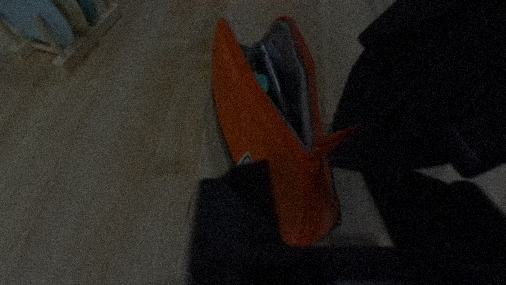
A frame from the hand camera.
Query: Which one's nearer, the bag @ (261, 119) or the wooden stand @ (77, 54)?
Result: bag
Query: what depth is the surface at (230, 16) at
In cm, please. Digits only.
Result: 42.5
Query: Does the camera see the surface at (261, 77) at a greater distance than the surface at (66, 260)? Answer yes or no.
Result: yes
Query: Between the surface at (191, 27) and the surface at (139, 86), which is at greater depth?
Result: surface at (191, 27)
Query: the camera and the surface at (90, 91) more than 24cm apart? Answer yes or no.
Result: yes
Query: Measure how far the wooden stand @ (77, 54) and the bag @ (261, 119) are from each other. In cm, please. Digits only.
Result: 28.8
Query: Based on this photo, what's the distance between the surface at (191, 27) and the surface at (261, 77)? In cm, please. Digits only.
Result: 17.2
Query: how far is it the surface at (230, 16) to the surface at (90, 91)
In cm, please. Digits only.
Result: 21.9
